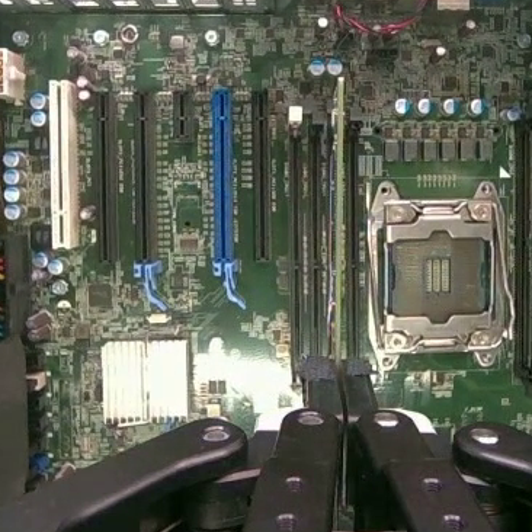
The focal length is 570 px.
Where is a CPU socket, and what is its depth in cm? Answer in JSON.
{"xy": [438, 263], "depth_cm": 31.3}
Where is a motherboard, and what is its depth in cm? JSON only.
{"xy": [247, 196], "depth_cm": 30.9}
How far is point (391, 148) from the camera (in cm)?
31.0
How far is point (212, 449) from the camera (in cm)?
9.5
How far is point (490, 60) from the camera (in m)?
0.315
